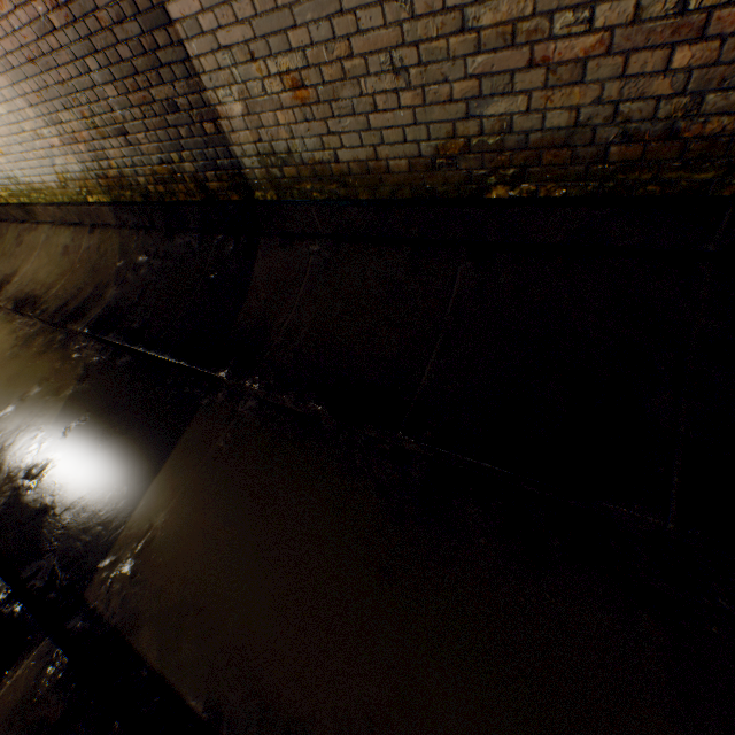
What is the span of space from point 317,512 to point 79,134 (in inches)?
174

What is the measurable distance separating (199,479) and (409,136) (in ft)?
8.37

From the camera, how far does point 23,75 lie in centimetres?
339

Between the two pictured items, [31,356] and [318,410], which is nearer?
[318,410]

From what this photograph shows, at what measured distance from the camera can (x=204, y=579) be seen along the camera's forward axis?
2.00 m

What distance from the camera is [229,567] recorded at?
2000 millimetres

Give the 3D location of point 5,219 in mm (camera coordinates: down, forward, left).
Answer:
(-2522, 6281, 6193)

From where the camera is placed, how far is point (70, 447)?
295cm

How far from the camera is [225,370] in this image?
2848 mm

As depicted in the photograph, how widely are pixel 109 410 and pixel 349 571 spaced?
254 cm

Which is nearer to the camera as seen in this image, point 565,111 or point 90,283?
point 565,111

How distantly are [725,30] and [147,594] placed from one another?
367 cm

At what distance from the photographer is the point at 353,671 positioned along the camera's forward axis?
1.58 meters

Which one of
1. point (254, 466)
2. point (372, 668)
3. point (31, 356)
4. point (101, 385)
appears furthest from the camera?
point (31, 356)

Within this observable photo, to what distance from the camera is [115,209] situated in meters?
4.33

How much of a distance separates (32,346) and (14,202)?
338 centimetres

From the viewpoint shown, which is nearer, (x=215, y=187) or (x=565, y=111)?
(x=565, y=111)

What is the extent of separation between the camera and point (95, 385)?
3.39 m

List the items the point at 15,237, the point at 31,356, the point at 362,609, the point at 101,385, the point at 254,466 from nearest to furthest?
the point at 362,609 → the point at 254,466 → the point at 101,385 → the point at 31,356 → the point at 15,237

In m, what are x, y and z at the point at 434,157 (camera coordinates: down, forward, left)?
(-1.30, 2.28, -0.42)

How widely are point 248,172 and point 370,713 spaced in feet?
11.7

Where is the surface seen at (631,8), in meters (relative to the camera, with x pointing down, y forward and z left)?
(-1.43, 1.46, -1.05)

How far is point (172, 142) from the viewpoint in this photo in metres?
3.20
